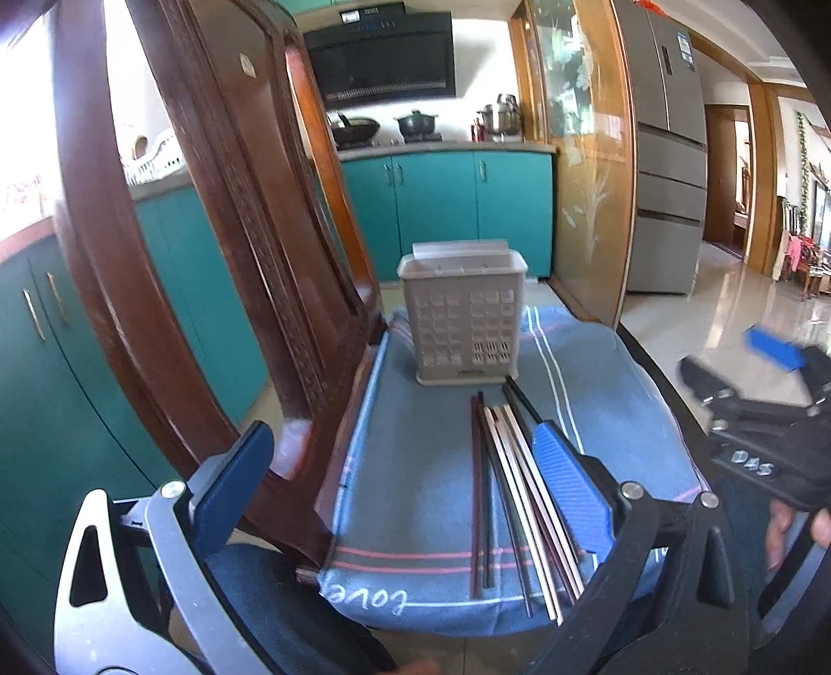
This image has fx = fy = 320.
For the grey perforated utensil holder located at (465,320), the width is 0.13 meters.
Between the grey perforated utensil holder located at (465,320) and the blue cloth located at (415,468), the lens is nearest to the blue cloth.
